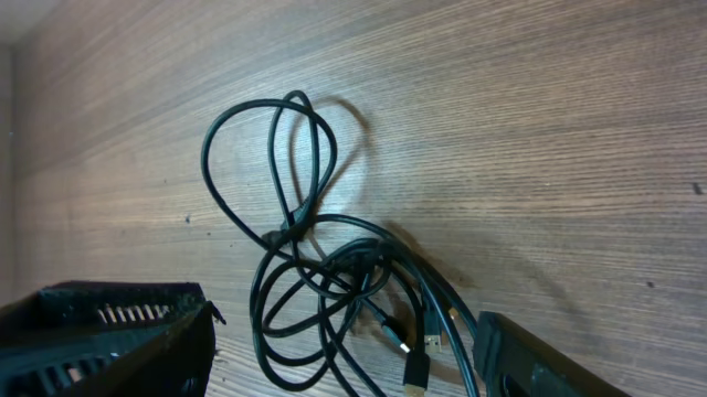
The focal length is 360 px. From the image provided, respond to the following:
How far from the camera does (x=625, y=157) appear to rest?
0.662ft

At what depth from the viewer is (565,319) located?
217 millimetres

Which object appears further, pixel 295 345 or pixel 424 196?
pixel 295 345

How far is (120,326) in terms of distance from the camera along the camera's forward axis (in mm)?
147

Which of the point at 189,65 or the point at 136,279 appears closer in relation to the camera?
the point at 189,65

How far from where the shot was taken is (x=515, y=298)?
231mm

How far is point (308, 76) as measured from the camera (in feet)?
1.057

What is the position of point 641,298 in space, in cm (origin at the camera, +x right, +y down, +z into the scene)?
(16.2, 5.6, 19.8)

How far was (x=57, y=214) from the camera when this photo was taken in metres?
0.604

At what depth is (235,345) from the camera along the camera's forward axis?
36.9 cm

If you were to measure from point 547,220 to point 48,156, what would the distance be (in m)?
0.780

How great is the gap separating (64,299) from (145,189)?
11.96 inches

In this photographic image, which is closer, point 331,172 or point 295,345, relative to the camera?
point 331,172

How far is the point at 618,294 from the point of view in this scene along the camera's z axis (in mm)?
203

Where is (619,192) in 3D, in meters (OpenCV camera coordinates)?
(0.154, -0.003, 0.203)

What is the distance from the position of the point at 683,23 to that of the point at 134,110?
54.9 cm

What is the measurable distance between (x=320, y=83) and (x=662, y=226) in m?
0.258
